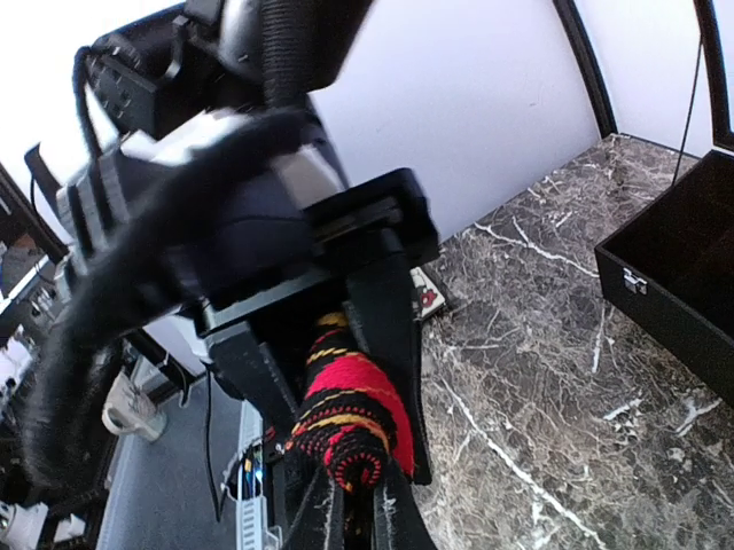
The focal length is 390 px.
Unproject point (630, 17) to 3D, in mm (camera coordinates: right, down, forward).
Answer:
(429, -404, 418)

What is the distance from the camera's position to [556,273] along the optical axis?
0.46 meters

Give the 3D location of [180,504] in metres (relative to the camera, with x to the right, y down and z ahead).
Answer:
(-0.265, 0.346, 0.483)

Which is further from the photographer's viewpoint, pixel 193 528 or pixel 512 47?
pixel 512 47

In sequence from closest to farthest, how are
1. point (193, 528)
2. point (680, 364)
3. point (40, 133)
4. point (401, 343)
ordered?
point (401, 343) → point (680, 364) → point (193, 528) → point (40, 133)

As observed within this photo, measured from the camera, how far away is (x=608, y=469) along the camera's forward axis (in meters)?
0.26

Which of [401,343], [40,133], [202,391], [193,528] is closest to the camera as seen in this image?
[401,343]

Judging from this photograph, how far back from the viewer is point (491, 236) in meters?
0.60

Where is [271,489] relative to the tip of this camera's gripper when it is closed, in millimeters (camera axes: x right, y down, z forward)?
(-107, 218, 344)

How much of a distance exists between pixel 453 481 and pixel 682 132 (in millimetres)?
632

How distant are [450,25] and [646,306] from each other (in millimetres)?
515

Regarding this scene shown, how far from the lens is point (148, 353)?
27.59 inches

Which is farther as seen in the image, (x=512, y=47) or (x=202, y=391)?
(x=202, y=391)

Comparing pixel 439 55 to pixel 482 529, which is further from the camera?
pixel 439 55

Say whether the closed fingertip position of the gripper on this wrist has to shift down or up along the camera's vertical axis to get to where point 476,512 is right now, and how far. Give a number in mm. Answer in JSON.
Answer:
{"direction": "down", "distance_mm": 161}

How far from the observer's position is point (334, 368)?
0.367ft

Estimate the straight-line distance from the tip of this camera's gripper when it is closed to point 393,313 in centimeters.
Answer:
4.9

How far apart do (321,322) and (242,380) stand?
0.03 m

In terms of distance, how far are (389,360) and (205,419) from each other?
61.9 centimetres

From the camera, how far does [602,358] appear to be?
340 millimetres

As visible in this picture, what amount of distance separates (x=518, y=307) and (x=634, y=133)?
475 millimetres

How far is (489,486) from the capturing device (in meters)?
0.31

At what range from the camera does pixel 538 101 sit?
61.8 centimetres

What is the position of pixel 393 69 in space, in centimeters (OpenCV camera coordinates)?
(6.0, -32.8, 56.4)

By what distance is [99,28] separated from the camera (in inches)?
17.32

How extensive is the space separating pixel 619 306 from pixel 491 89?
43.1cm

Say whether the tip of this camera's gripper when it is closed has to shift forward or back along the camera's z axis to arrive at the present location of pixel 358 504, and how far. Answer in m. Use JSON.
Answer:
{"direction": "back", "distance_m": 0.017}
